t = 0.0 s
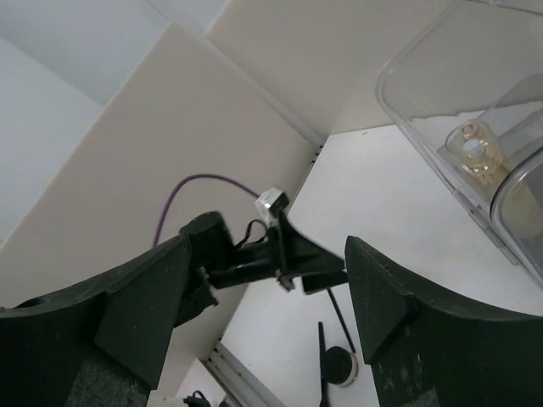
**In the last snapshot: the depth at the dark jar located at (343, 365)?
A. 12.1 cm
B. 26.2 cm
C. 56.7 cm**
C

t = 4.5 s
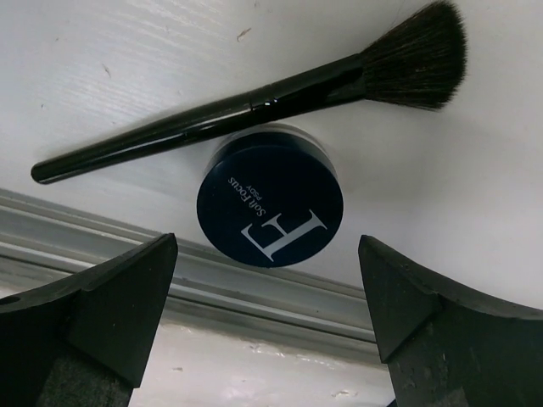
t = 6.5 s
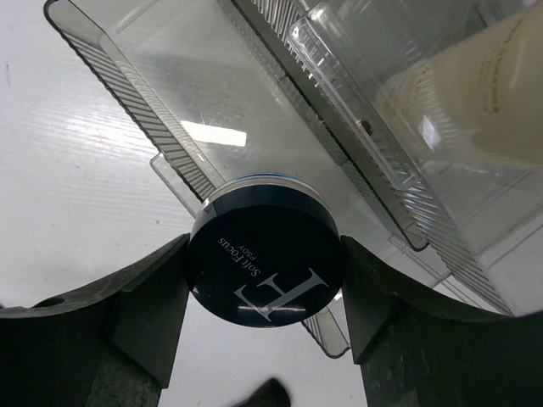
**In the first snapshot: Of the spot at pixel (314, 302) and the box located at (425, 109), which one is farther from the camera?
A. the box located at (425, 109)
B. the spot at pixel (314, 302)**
B

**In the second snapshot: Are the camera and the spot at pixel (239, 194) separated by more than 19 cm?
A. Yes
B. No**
B

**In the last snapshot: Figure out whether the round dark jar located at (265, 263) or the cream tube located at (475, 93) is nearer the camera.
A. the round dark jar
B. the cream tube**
B

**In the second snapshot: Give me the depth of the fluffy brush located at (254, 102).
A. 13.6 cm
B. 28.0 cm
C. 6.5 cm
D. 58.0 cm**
A

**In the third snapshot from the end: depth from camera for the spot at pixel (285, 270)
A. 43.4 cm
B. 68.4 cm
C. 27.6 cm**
A

